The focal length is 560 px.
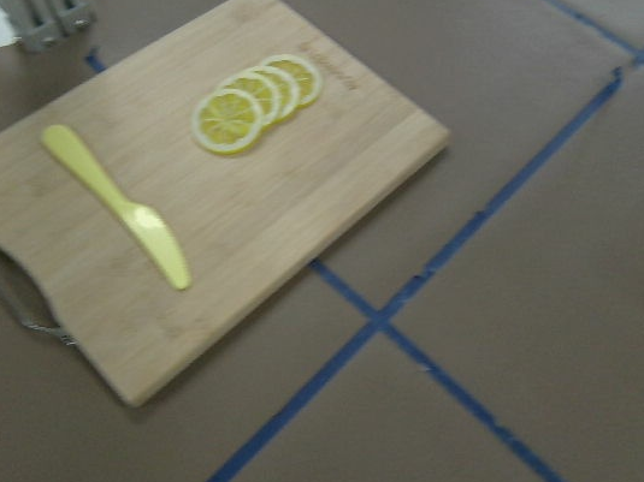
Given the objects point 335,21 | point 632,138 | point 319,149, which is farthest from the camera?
point 335,21

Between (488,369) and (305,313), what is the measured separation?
13.5cm

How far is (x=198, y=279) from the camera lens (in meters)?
0.389

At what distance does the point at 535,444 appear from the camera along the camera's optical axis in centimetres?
37.4

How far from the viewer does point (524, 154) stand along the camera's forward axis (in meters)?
0.481

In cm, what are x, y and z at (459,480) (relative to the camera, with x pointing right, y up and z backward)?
(8.9, -15.5, -36.1)

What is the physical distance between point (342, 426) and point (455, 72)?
1.097 ft

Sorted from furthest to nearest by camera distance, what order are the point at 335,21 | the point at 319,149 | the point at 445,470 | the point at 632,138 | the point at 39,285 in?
the point at 335,21, the point at 632,138, the point at 319,149, the point at 39,285, the point at 445,470

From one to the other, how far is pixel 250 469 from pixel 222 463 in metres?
0.019

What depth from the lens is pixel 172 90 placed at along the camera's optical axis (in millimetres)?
460

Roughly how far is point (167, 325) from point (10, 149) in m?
0.194

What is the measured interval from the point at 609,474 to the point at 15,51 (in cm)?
58.0

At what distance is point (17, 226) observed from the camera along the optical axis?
40.1cm

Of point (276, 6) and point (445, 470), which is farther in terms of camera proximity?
point (276, 6)

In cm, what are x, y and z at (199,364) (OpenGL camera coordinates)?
(-8.4, -8.5, -38.3)

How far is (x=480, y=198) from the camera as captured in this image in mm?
458

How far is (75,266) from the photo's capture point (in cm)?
39.0

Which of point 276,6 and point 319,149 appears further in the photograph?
point 276,6

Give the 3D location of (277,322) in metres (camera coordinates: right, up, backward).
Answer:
(-0.032, -0.058, -0.399)

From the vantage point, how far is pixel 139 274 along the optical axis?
389 mm

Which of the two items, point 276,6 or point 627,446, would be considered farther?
point 276,6

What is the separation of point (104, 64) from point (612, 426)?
1.631 ft

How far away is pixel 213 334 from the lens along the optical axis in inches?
14.76
